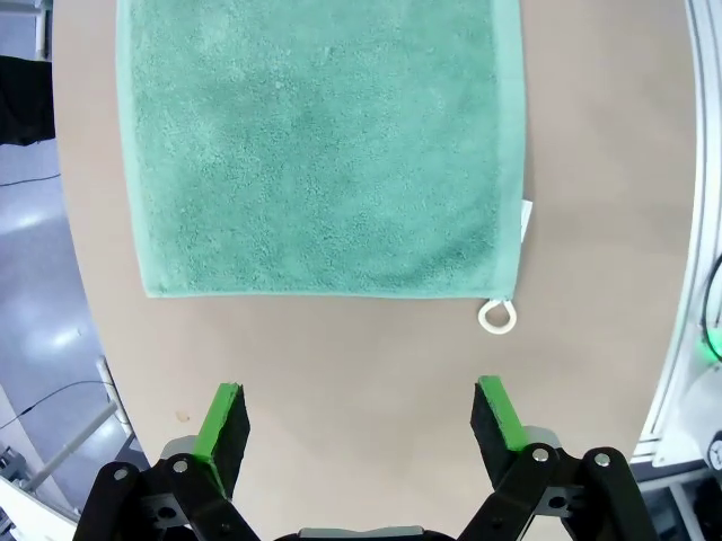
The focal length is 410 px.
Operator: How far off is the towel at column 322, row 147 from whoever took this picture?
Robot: Its depth is about 0.291 meters.
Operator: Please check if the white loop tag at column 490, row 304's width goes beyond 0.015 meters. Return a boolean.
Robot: true
